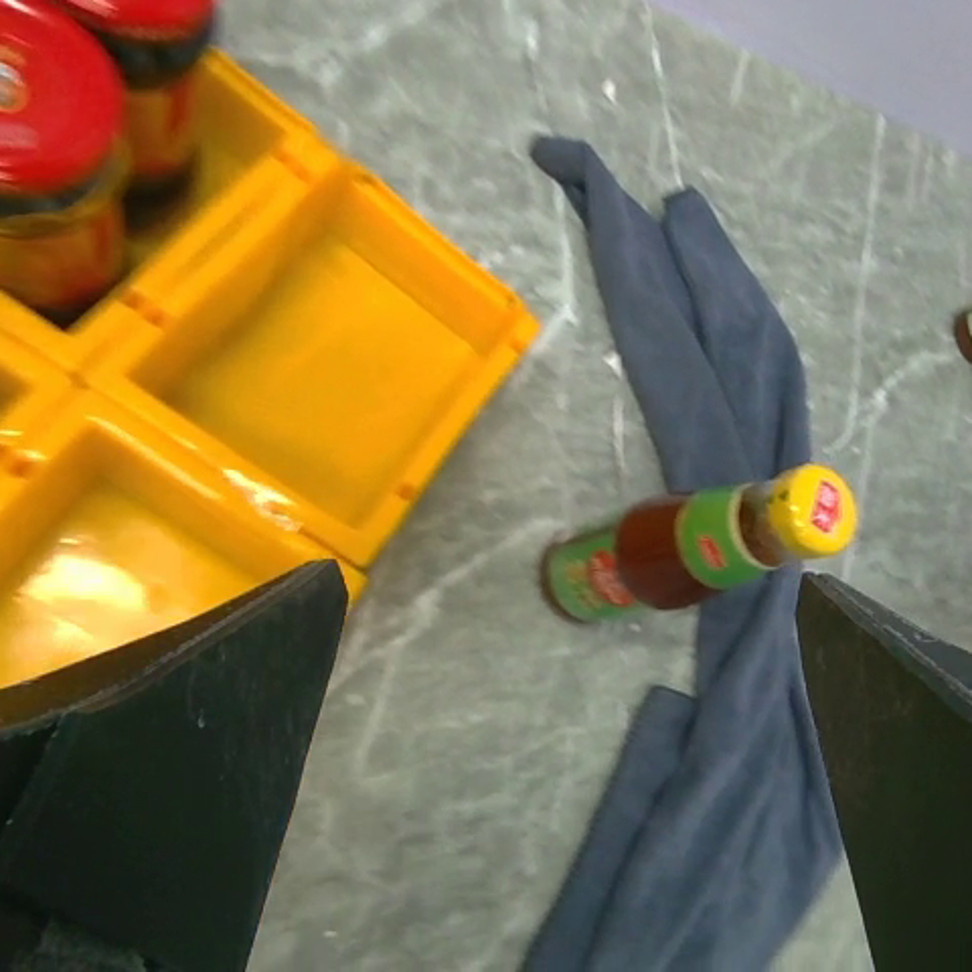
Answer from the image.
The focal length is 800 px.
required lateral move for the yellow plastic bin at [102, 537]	Left.
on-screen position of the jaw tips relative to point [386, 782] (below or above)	Above.
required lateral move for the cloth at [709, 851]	Right.
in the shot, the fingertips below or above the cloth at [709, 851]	Above.
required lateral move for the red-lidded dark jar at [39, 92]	Left.
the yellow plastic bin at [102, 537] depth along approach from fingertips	0.110 m.
